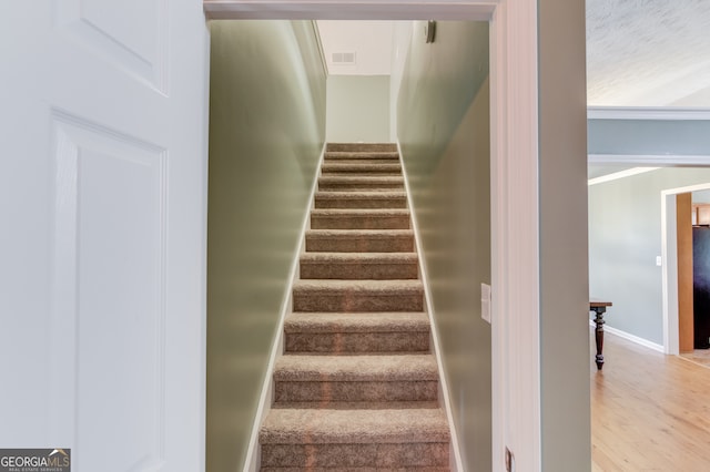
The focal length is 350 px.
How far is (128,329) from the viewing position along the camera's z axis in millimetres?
540

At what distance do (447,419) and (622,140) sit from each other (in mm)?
3237

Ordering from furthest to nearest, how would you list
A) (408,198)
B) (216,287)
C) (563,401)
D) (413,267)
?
(408,198), (413,267), (216,287), (563,401)

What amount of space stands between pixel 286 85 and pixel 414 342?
1.79 metres

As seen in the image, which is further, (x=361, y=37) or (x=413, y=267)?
(x=361, y=37)

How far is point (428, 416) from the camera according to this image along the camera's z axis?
1.64 m

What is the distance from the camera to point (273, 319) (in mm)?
1866

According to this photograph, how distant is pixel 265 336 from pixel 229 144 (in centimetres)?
96

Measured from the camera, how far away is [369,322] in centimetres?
205

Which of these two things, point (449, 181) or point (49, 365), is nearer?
point (49, 365)

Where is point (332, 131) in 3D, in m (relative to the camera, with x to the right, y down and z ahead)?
(-0.38, -1.76, 5.84)

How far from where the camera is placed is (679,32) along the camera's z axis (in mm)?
2551

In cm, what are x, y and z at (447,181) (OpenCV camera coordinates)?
(43, -26, 163)

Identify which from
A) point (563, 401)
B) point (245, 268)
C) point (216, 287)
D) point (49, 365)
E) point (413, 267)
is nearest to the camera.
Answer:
point (49, 365)

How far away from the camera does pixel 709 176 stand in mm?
4223

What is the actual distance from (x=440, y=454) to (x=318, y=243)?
1.69 m

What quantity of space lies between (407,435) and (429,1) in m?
1.62

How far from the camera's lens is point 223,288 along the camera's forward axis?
119cm

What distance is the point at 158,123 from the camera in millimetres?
625

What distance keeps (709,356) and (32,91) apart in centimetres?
679

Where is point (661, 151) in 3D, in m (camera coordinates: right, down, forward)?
(2.88, -0.80, 3.27)

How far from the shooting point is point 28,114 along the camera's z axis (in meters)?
0.40

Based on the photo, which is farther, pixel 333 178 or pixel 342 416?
pixel 333 178
